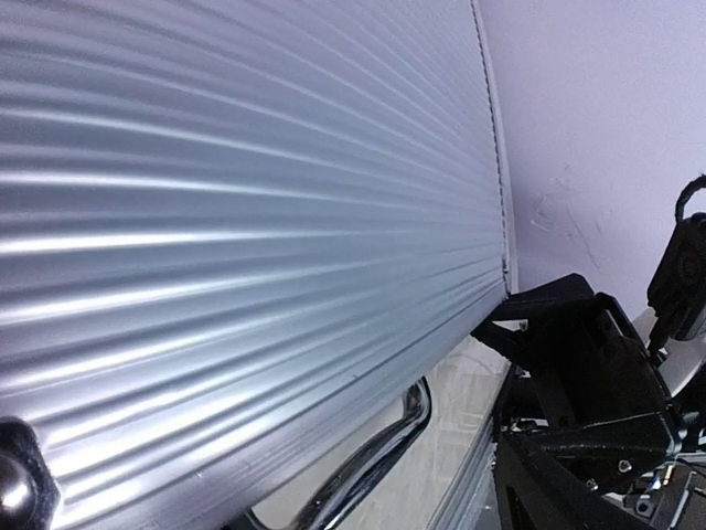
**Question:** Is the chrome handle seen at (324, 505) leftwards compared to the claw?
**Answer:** yes

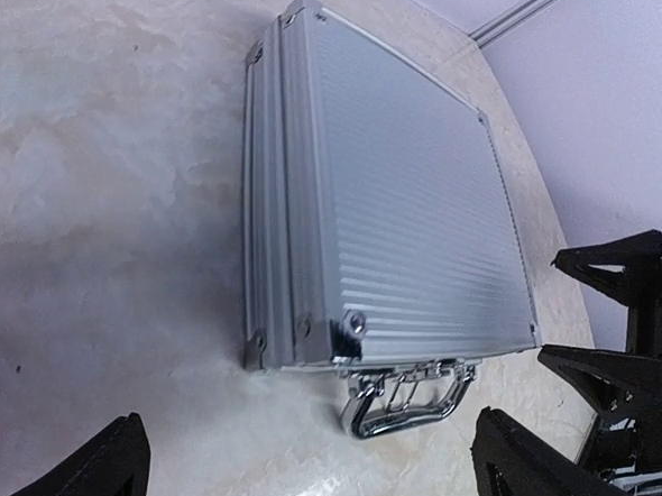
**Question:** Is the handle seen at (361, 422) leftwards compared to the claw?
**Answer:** no

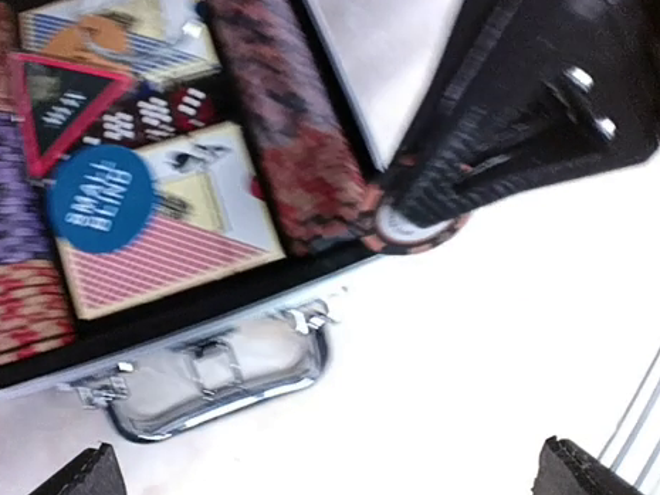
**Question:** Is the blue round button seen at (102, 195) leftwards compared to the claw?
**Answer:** yes

